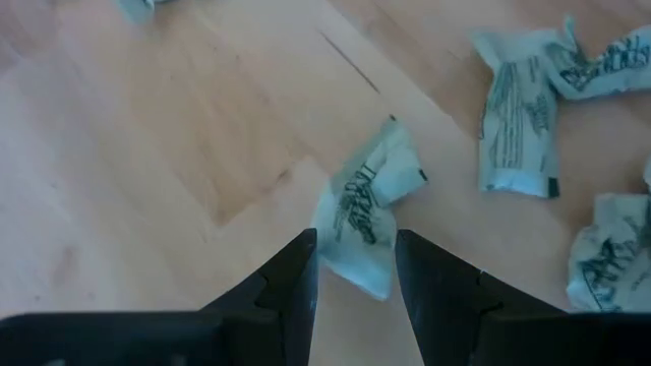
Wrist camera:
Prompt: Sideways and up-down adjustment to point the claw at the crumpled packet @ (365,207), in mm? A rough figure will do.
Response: right: 2 / up: 12

